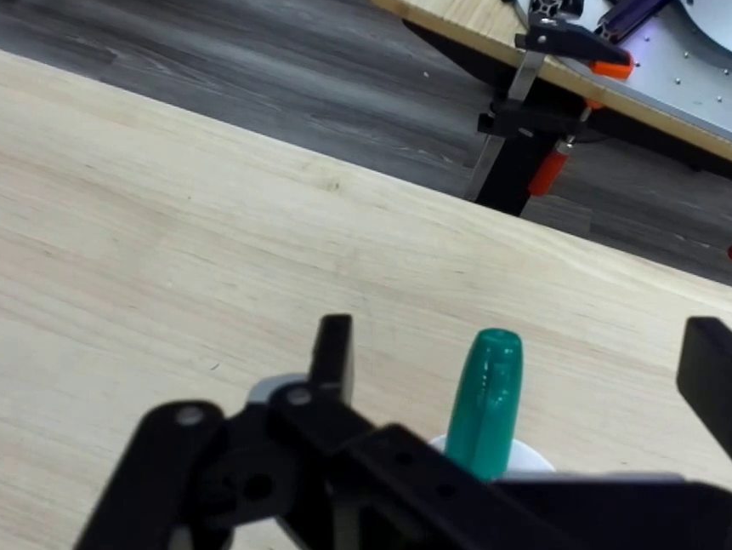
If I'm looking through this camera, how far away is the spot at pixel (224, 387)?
30.4 cm
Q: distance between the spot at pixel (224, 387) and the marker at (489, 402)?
13.5 cm
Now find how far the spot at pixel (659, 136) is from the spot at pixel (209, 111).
115.0 cm
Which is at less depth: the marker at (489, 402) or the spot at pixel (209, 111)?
the marker at (489, 402)
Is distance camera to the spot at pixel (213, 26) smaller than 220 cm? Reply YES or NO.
YES
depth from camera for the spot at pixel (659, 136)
58.8 cm
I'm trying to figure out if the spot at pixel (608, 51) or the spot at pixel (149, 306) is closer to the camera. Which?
the spot at pixel (149, 306)
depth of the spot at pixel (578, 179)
151.9 cm
